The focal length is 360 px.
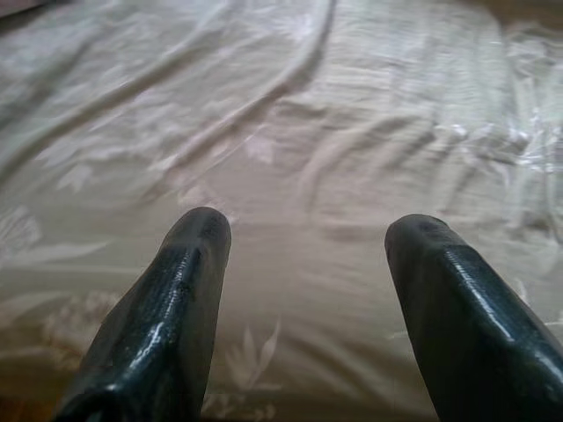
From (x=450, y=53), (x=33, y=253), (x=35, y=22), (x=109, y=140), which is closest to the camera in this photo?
(x=33, y=253)

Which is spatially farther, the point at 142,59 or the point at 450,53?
the point at 450,53

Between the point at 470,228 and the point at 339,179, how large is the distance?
147 millimetres

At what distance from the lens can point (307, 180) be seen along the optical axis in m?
0.37

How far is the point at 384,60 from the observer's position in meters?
0.48

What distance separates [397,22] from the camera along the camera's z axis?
0.52m

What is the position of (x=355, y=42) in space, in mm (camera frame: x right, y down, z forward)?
(98, -232, 487)

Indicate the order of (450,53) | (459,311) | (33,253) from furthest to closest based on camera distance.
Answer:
(450,53) → (33,253) → (459,311)

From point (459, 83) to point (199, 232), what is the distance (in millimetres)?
501

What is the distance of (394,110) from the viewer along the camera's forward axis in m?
0.43

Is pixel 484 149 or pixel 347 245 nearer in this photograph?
pixel 347 245

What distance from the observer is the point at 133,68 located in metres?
0.40

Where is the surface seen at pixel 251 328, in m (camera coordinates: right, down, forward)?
(-0.028, 0.100, 0.305)

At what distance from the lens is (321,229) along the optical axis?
349mm

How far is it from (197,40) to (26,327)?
358 millimetres

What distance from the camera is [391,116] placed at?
0.43m

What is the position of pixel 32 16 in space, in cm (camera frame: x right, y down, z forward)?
(-29.1, -22.7, 41.0)

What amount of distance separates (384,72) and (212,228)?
1.458 feet

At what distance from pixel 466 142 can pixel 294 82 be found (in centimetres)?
21.9

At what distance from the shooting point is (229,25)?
18.16 inches

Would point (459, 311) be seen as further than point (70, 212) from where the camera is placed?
No

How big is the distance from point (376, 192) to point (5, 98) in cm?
38.9

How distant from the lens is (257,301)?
0.31m
